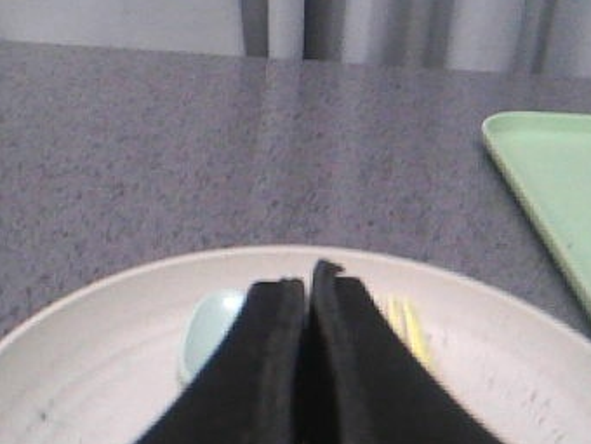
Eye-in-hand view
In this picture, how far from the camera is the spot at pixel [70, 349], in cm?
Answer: Approx. 27.5 centimetres
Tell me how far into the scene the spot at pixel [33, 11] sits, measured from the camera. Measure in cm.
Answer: Approx. 62.9 centimetres
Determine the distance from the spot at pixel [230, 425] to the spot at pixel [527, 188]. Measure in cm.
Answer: Approx. 35.9 centimetres
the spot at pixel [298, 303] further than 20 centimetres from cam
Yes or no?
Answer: No
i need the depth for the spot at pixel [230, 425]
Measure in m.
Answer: Approx. 0.081 metres
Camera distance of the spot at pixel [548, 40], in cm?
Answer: Approx. 67.5 centimetres
